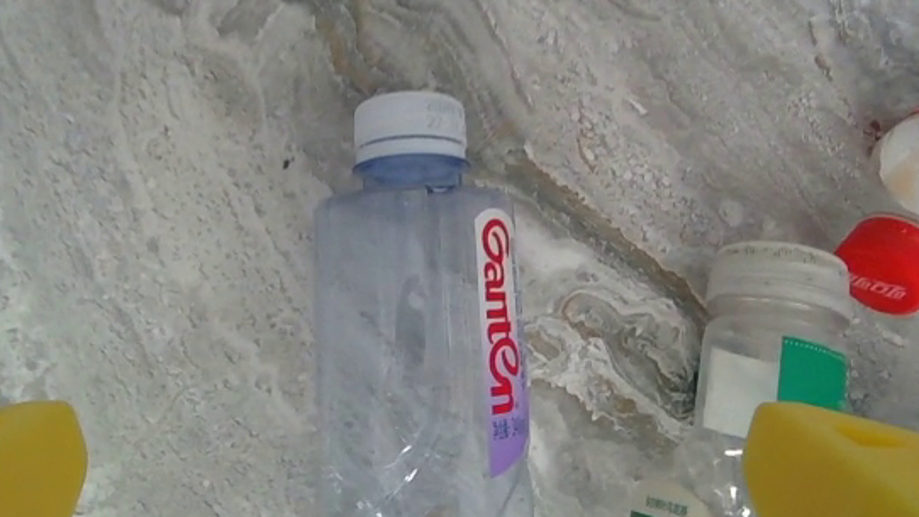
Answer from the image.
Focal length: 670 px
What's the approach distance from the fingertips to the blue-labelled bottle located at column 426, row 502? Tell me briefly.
1.6 in more.
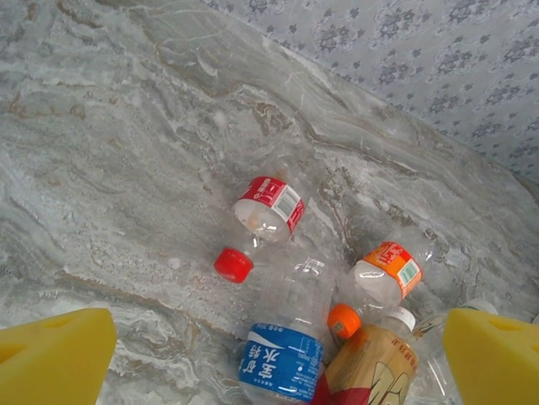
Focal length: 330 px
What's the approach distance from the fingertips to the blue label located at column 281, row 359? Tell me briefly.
4.2 in more.
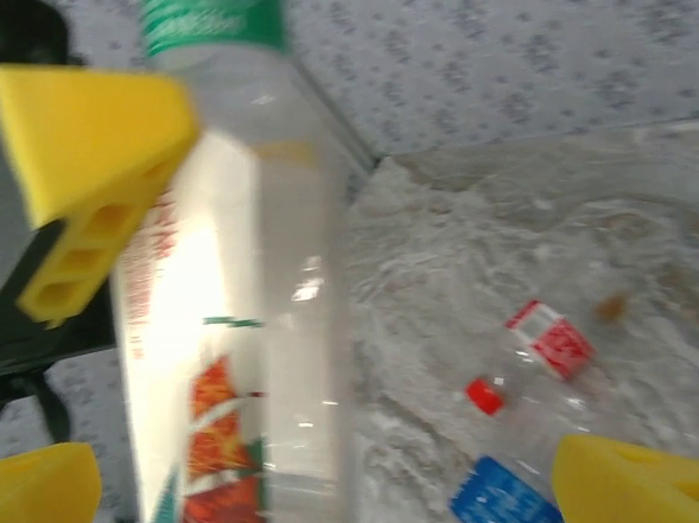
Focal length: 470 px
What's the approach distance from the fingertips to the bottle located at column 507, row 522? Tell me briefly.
5.1 in more.
